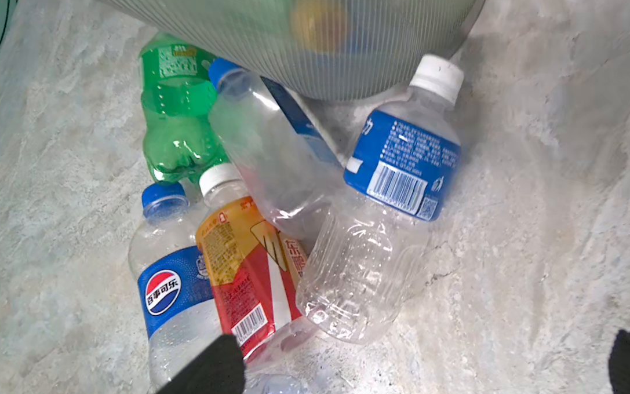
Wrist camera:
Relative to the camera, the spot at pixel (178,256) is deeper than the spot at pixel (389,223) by 10.1 centimeters.
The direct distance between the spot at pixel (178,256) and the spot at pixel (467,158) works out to 21.3 centimeters.
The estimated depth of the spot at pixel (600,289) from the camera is 19.7 centimeters.
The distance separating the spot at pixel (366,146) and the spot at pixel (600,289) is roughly 15.3 centimeters.
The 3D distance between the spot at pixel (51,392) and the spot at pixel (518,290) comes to 43.5 centimeters.
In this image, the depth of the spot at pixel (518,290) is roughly 22.4 centimeters.
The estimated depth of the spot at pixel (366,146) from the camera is 22.5 centimeters.
